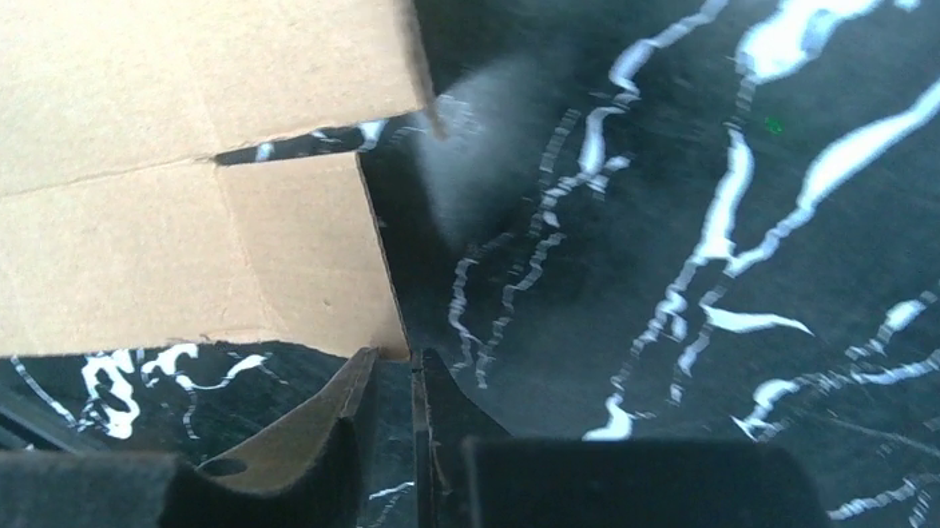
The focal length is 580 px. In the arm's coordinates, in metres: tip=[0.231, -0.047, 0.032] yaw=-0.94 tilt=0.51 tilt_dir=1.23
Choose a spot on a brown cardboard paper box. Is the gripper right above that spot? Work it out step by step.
Brown cardboard paper box: at (60, 82)
Spot straight below the gripper: (417, 319)
Gap right in the image ≈ -0.102 m
Gap up in the image ≈ 0.064 m
Image right, in the arm's axes = (cos(yaw), sin(yaw)) = (cos(-0.94), sin(-0.94)) = (0.590, -0.808)
Image up, in the arm's axes = (-sin(yaw), cos(yaw)) = (0.808, 0.590)
Move = gap right × image right + gap up × image up = -0.102 × (0.590, -0.808) + 0.064 × (0.808, 0.590) = (-0.008, 0.120) m
Target = tip + move = (0.231, -0.047) + (-0.008, 0.120) = (0.223, 0.073) m
Distance to move = √((-0.008)² + 0.120²) = 0.120 m
Lined up (within 0.02 m)? 0.120 ≥ 0.02, so no
